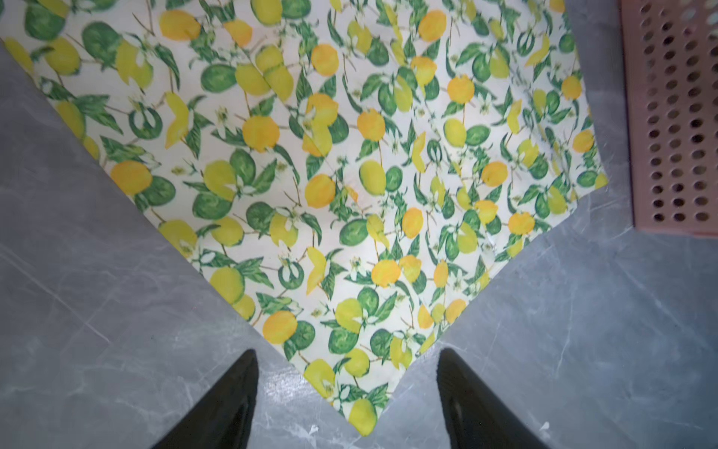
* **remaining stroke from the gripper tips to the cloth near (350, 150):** 0.124 m
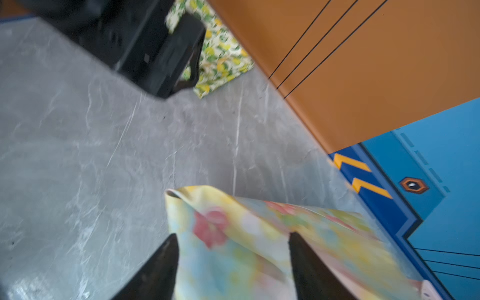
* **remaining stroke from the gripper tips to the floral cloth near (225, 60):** 0.367 m
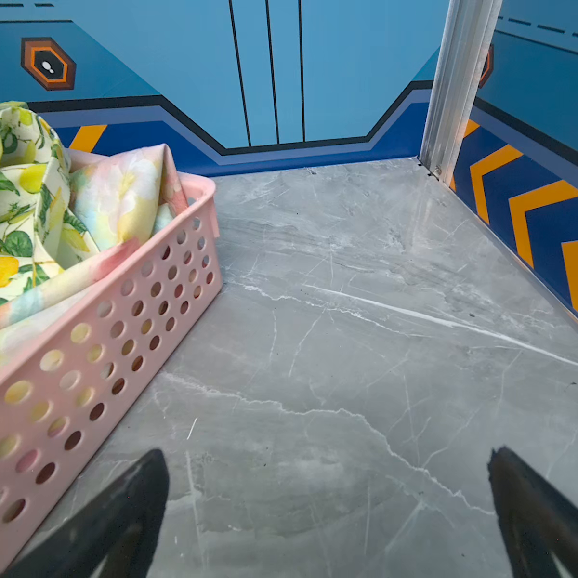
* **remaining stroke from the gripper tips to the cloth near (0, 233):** 0.136 m
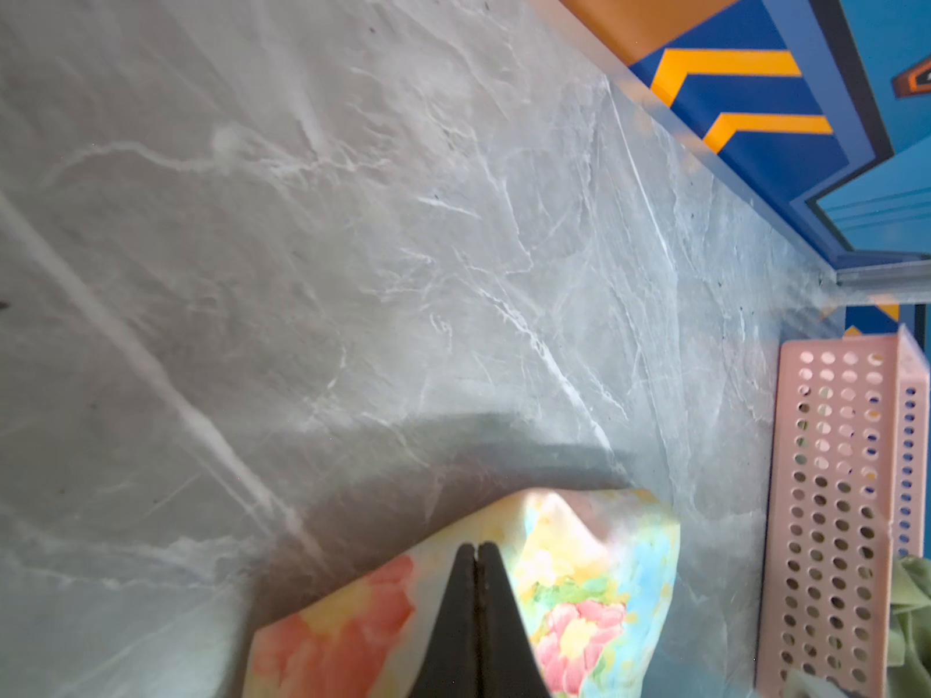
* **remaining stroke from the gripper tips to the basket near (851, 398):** 0.216 m
